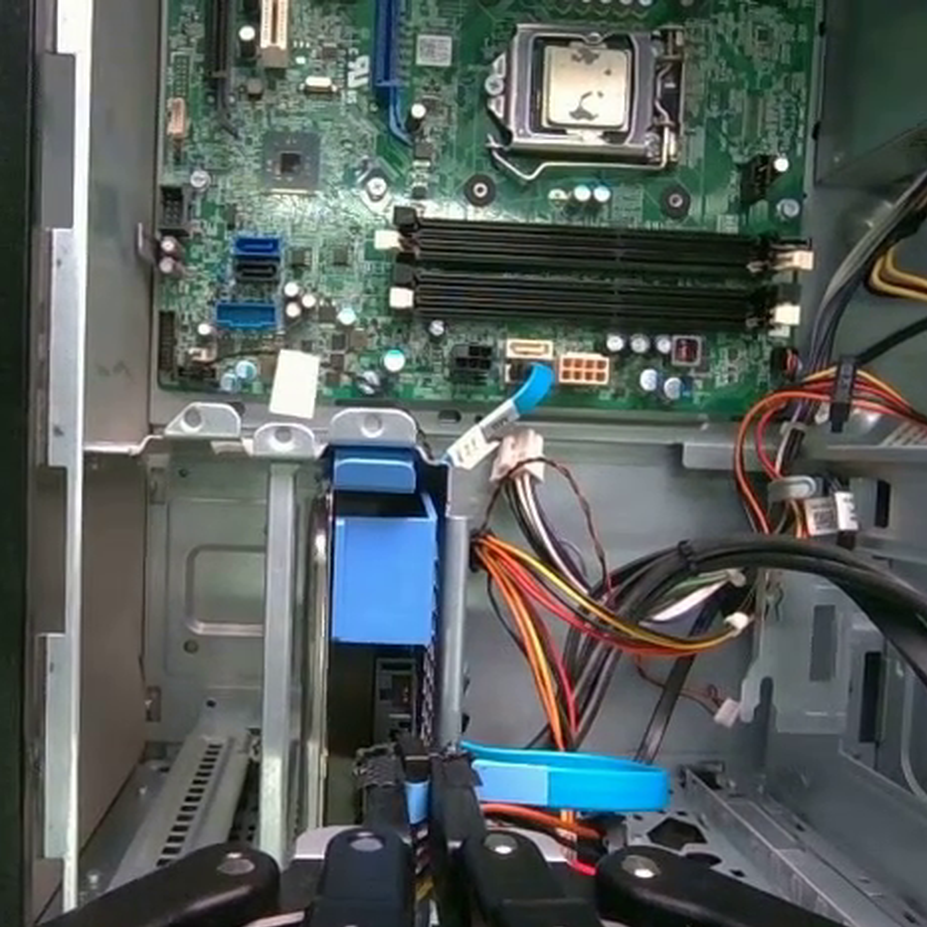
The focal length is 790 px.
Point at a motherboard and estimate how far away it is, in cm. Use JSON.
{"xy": [436, 197], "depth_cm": 29.9}
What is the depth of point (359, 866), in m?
0.11
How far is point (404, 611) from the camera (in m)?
0.16
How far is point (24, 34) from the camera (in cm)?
14.0
